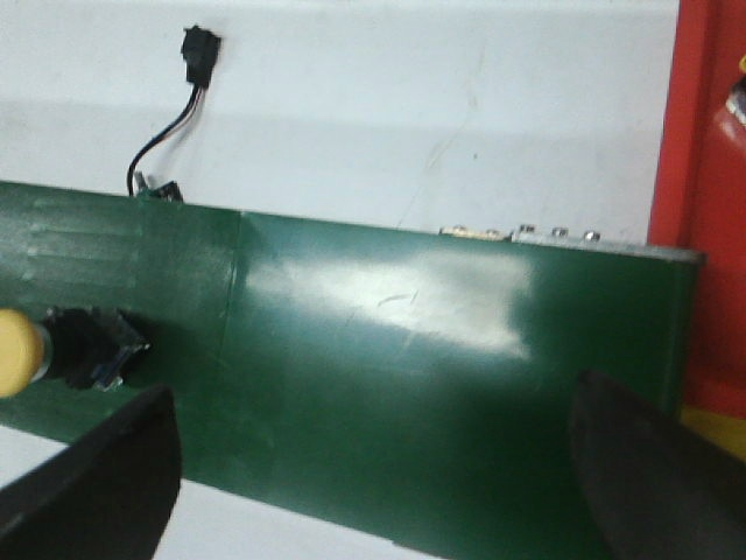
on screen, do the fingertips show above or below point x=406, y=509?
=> above
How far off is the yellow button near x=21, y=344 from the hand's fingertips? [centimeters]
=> 21.0
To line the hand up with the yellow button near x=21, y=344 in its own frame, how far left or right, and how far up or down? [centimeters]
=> 15.8 to the left, 5.1 down
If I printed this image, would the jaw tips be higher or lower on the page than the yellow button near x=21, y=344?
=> lower
